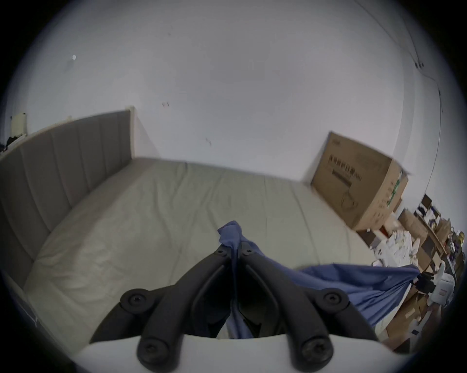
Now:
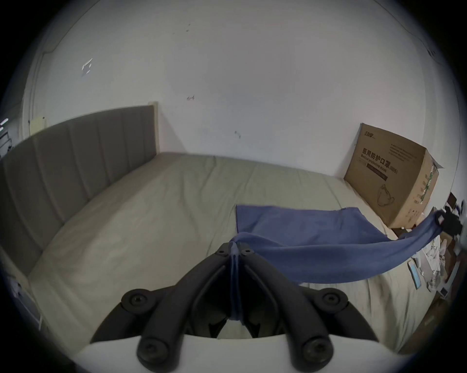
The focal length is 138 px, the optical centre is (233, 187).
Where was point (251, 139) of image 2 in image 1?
[221, 146]
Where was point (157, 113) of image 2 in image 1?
[133, 117]
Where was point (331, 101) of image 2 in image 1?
[301, 112]
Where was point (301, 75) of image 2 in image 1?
[275, 86]
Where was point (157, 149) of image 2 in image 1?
[132, 154]
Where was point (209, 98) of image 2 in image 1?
[183, 106]
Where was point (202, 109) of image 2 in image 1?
[177, 117]
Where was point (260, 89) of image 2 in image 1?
[232, 99]
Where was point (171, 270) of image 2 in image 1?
[149, 271]
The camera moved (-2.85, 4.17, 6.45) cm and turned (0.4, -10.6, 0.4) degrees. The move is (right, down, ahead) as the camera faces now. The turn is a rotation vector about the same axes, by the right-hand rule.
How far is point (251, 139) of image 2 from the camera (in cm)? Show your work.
Same point in image 1: (221, 146)
Lens distortion: small
Without the rotation = (221, 146) rotated by (-0.4, 10.6, -0.4) degrees = (246, 147)
Shift in y = 147 - 139 = 8 px, too small to triangulate
Depth: about 88.3 cm
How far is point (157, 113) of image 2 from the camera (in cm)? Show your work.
Same point in image 1: (133, 117)
Lens distortion: too large to triangulate
Depth: about 79.9 cm
